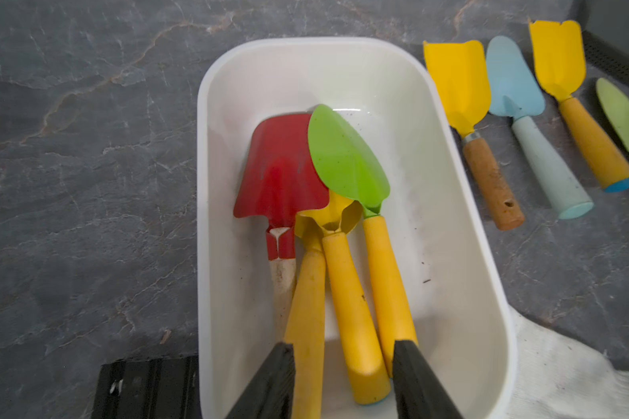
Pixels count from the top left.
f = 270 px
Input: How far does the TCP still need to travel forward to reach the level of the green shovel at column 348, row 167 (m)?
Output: 0.128 m
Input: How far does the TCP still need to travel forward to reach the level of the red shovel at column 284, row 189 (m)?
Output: 0.112 m
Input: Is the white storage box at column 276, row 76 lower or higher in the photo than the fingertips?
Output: Higher
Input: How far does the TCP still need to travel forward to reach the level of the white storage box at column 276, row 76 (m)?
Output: 0.160 m
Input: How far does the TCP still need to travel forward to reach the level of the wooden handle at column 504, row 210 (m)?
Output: 0.131 m
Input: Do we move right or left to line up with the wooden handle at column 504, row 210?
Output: Right
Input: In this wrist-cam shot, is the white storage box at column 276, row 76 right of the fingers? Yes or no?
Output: No
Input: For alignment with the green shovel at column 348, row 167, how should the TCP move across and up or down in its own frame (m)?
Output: Right 0.006 m, up 0.023 m
